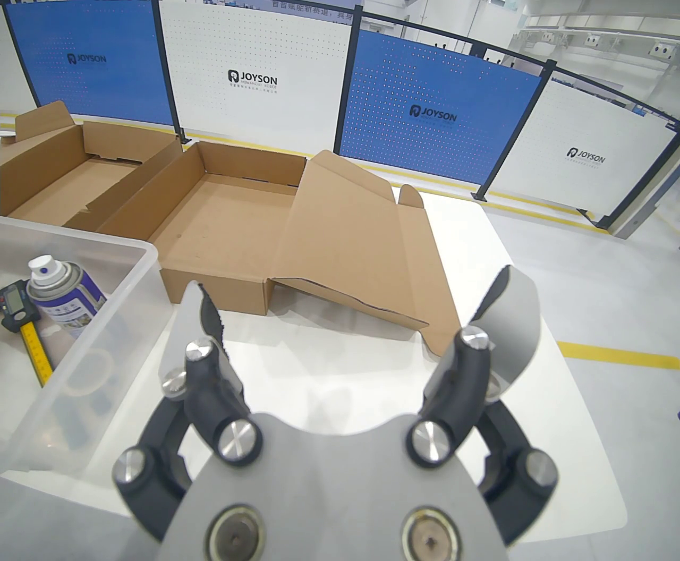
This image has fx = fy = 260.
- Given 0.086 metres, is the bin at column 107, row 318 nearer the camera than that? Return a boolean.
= False
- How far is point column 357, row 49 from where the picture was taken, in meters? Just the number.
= 1.839
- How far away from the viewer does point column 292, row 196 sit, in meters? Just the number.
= 0.504
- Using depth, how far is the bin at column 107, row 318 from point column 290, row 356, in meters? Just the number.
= 0.173
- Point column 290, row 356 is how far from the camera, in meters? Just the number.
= 0.289
